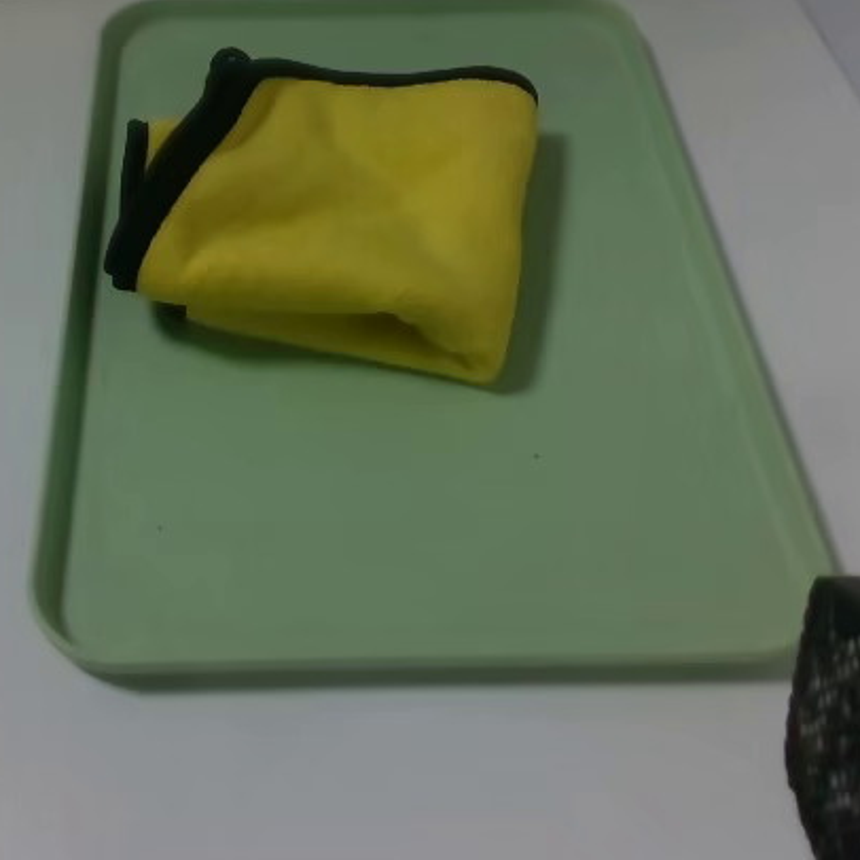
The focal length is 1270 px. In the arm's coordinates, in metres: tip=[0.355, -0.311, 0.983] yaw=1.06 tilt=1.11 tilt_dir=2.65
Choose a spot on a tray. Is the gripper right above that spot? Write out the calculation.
Tray: at (424, 543)
Going straight down, the gripper lands: below the image
Offset right in the image ≈ 0.039 m
Offset up in the image ≈ 0.186 m
Image right, in the arm's axes = (cos(yaw), sin(yaw)) = (cos(1.06), sin(1.06)) = (0.489, 0.872)
Image up, in the arm's axes = (-sin(yaw), cos(yaw)) = (-0.872, 0.489)
Move = offset right × image right + offset up × image up = 0.039 × (0.489, 0.872) + 0.186 × (-0.872, 0.489) = (-0.143, 0.125) m
New position = tip + move = (0.355, -0.311) + (-0.143, 0.125) = (0.212, -0.186) m
Length of the move = √((-0.143)² + 0.125²) = 0.190 m
Lined up (within 0.02 m)? 0.190 ≥ 0.02, so no
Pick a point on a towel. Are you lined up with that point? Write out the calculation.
Towel: at (350, 236)
Going straight down, the gripper lands: below the image
Offset right in the image ≈ 0.018 m
Offset up in the image ≈ 0.305 m
Image right, in the arm's axes = (cos(yaw), sin(yaw)) = (cos(1.06), sin(1.06)) = (0.489, 0.872)
Image up, in the arm's axes = (-sin(yaw), cos(yaw)) = (-0.872, 0.489)
Move = offset right × image right + offset up × image up = 0.018 × (0.489, 0.872) + 0.305 × (-0.872, 0.489) = (-0.257, 0.165) m
New position = tip + move = (0.355, -0.311) + (-0.257, 0.165) = (0.098, -0.146) m
Length of the move = √((-0.257)² + 0.165²) = 0.305 m
Lined up (within 0.02 m)? 0.305 ≥ 0.02, so no
